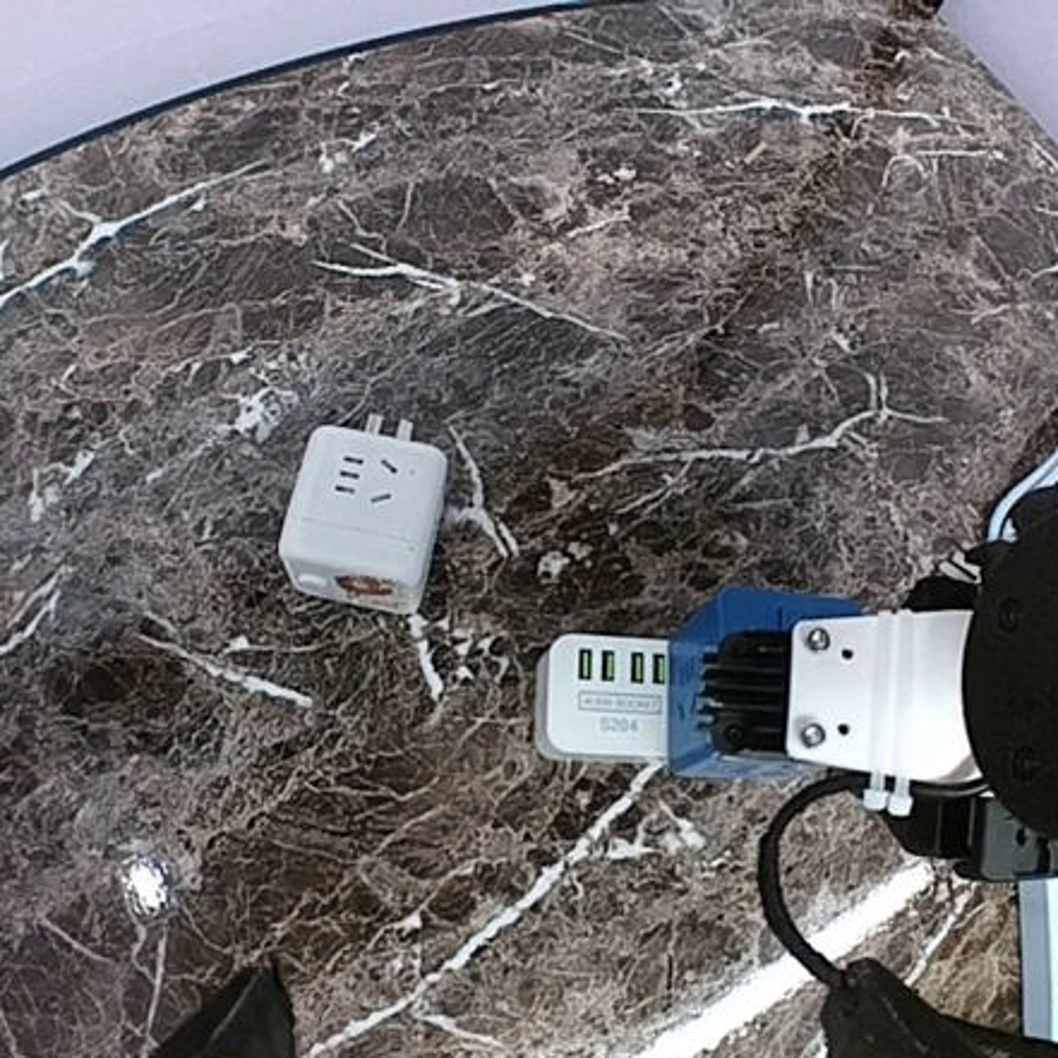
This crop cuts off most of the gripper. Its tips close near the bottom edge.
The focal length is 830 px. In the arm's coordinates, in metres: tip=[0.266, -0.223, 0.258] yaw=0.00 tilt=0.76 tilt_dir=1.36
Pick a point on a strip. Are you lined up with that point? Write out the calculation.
Strip: pixel (608, 701)
Where the gripper would land if lowered straight down: (453, 897)
Offset right in the picture: about 0.060 m
Offset up in the picture: about 0.079 m
Picture right, in the arm's axes = (cos(yaw), sin(yaw)) = (cos(0.00), sin(0.00)) = (1.000, 0.000)
Picture up, in the arm's axes = (-sin(yaw), cos(yaw)) = (0.000, 1.000)
Move = offset right * picture right + offset up * picture up = 0.060 * (1.000, 0.000) + 0.079 * (0.000, 1.000) = (0.060, 0.079) m
New position = tip + move = (0.266, -0.223) + (0.060, 0.079) = (0.326, -0.144) m
Distance to move = sqrt(0.060^2 + 0.079^2) = 0.099 m
Lined up (within 0.02 m)? 0.099 >= 0.02, so no
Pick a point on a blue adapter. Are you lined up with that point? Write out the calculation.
Blue adapter: pixel (759, 687)
Where the gripper would land if lowered straight down: (453, 897)
Offset right in the picture: about 0.073 m
Offset up in the picture: about 0.062 m
Picture right, in the arm's axes = (cos(yaw), sin(yaw)) = (cos(0.00), sin(0.00)) = (1.000, 0.000)
Picture up, in the arm's axes = (-sin(yaw), cos(yaw)) = (0.000, 1.000)
Move = offset right * picture right + offset up * picture up = 0.073 * (1.000, 0.000) + 0.062 * (0.000, 1.000) = (0.073, 0.062) m
New position = tip + move = (0.266, -0.223) + (0.073, 0.062) = (0.339, -0.161) m
Distance to move = sqrt(0.073^2 + 0.062^2) = 0.096 m
Lined up (within 0.02 m)? 0.096 >= 0.02, so no
